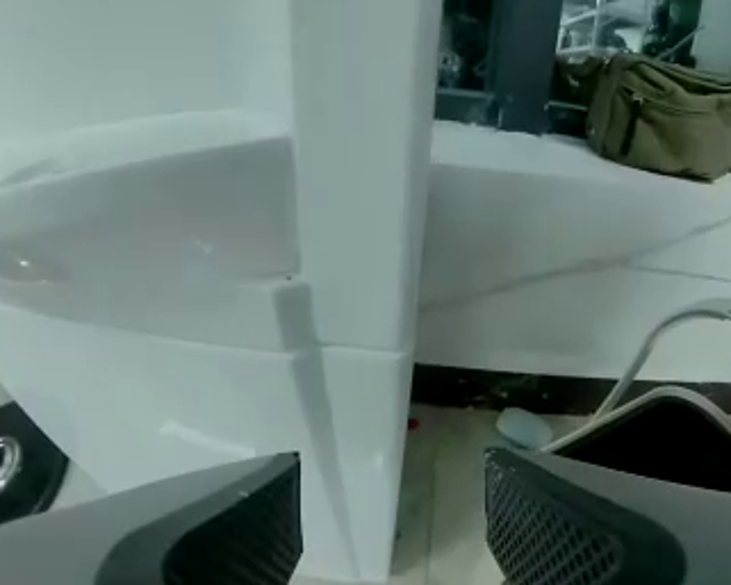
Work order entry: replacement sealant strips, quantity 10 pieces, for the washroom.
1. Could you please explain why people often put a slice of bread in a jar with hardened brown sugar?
The bread gives off moisture, which softens the hardened sugar.
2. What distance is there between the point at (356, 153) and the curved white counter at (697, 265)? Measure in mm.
497
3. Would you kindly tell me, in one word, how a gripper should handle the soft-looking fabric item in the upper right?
Gently
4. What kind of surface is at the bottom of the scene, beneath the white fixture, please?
A light tiled floor
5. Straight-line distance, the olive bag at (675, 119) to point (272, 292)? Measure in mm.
530
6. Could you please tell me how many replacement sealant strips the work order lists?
The work order lists 10 pieces of replacement sealant strips.
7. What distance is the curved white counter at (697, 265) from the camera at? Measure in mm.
323
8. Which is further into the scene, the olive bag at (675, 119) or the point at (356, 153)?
olive bag
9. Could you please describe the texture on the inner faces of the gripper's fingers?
The inner faces of the gripper's fingers have a dark, crisscrossed grid texture.
